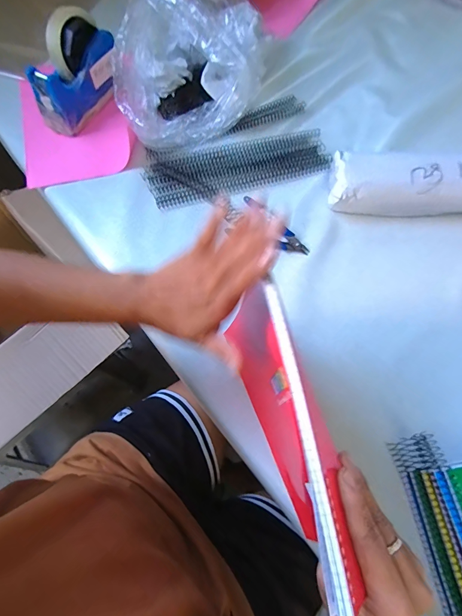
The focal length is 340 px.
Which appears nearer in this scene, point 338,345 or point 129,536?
point 129,536

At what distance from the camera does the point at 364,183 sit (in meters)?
0.480

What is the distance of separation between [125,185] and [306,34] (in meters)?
0.459

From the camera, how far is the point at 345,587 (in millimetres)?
184

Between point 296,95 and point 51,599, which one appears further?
point 296,95

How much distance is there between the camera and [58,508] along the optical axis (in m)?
0.228

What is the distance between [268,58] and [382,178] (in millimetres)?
315

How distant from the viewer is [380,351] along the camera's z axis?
439 millimetres

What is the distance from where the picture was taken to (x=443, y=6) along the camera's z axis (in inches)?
28.95

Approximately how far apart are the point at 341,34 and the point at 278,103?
22.4 centimetres

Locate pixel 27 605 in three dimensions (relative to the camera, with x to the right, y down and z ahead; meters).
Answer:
(-0.108, 0.158, 0.165)

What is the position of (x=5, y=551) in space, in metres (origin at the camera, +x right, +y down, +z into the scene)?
(-0.125, 0.135, 0.173)

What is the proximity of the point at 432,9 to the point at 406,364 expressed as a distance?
0.747 metres

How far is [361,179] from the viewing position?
48.1cm

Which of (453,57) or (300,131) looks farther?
(453,57)

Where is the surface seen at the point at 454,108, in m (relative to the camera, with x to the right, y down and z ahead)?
(0.400, -0.356, 0.651)

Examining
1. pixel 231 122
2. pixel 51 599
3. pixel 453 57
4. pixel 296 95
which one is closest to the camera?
pixel 51 599

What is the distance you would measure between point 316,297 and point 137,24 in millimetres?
453

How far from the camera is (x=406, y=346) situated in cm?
44.5

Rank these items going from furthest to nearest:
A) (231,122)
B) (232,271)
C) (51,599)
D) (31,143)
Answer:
(31,143) > (231,122) > (232,271) > (51,599)

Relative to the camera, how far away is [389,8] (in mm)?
721

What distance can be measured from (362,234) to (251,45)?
350 mm

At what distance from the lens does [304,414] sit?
218 mm
